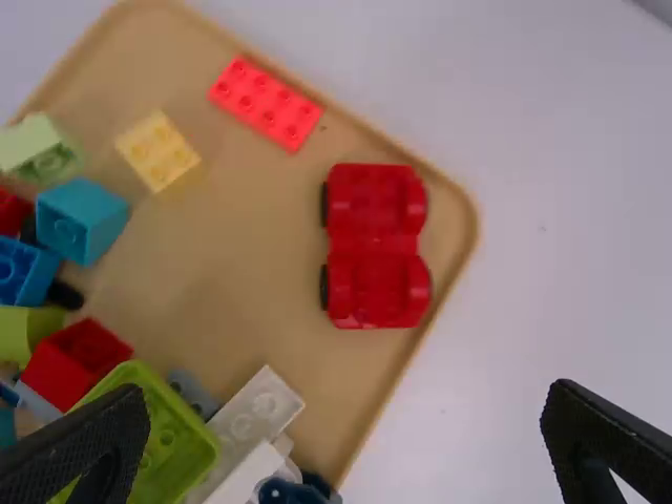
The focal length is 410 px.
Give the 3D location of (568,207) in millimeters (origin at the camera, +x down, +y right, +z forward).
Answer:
(-33, 152, 277)

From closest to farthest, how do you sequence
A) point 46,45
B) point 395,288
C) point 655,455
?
point 655,455, point 395,288, point 46,45

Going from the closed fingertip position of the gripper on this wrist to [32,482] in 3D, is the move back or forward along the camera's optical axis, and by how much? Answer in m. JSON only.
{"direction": "back", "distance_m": 0.033}

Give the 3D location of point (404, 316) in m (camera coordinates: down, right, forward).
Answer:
(0.034, 0.034, 0.232)

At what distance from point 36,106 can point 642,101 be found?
40.4 centimetres

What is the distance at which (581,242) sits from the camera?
0.274m

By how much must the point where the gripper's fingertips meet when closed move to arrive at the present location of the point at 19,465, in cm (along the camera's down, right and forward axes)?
(-0.4, -4.8, -3.5)

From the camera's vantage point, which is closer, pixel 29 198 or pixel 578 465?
pixel 578 465

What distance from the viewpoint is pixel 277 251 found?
0.250 metres

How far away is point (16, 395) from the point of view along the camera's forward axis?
21.3 centimetres

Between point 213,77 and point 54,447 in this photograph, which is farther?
point 213,77

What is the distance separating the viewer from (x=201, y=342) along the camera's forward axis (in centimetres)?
23.9

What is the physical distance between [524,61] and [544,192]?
9.5 cm

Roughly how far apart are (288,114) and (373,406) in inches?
7.27

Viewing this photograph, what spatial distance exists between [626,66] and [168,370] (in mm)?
373

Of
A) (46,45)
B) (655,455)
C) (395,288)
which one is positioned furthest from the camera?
(46,45)

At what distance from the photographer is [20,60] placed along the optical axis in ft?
0.822

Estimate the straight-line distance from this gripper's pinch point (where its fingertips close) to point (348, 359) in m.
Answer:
0.155

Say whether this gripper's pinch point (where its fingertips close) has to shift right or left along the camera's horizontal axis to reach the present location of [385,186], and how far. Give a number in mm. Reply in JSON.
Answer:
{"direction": "right", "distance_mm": 23}

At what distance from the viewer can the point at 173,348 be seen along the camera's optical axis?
9.34 inches

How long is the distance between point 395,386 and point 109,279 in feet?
0.592

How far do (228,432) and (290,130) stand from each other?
17.7cm

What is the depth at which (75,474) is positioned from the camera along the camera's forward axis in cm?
7.1

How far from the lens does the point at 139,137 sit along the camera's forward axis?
0.230m

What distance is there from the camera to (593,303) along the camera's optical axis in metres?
0.270

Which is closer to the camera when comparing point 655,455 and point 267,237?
point 655,455

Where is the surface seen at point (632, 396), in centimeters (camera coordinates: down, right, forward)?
(9.2, 18.8, 26.5)
